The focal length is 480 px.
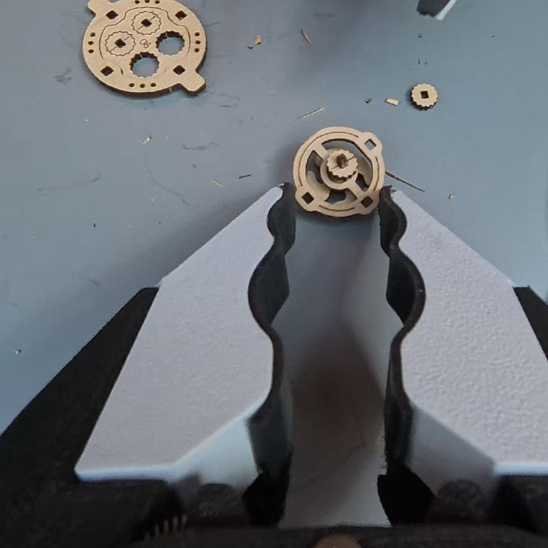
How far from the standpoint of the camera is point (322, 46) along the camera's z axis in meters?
0.169

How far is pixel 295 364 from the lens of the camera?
149 millimetres

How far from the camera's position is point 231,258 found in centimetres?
10.6

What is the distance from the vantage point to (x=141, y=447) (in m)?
0.072

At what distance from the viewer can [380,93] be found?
164 millimetres
